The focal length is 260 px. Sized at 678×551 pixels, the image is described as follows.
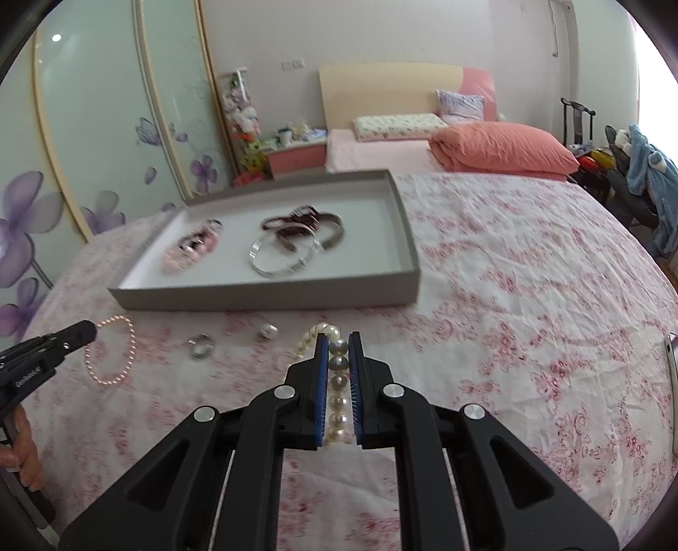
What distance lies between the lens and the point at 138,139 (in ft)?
3.10

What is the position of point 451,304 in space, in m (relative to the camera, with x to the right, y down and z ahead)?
(0.088, 0.023, 0.190)

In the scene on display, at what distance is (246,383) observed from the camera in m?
0.16

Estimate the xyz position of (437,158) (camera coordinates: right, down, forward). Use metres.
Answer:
(0.529, -0.627, 1.236)

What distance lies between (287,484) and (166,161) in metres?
1.70

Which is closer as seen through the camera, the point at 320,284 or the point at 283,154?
the point at 320,284

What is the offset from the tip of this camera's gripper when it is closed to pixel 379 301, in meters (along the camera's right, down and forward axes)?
(0.029, -0.017, 0.063)

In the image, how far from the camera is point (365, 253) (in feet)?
0.81

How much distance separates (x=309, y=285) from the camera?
0.598ft

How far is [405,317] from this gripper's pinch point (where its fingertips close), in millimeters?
77

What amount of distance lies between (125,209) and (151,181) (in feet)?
0.90

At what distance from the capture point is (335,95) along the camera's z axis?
1700mm

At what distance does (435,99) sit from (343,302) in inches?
86.96

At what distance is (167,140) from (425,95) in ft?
6.24

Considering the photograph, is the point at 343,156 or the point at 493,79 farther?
the point at 493,79

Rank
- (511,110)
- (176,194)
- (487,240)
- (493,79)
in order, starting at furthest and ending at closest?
1. (511,110)
2. (493,79)
3. (176,194)
4. (487,240)

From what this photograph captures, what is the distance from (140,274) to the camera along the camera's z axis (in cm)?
26.7

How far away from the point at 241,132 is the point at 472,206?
2034mm

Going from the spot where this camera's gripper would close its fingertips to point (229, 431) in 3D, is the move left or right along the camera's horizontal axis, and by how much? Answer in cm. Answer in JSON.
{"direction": "left", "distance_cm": 3.2}

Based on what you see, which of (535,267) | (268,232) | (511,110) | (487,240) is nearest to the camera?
(535,267)

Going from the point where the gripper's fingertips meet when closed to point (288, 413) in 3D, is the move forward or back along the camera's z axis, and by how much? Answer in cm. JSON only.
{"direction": "back", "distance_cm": 6.1}

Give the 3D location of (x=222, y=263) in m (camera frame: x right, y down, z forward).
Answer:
(-0.127, -0.012, 0.266)

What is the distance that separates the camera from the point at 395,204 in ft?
0.93

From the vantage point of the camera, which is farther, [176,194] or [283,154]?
[283,154]

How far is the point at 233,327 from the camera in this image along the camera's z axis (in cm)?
20.0

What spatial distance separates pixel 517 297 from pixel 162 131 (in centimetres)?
173.6

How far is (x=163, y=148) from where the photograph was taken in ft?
3.82
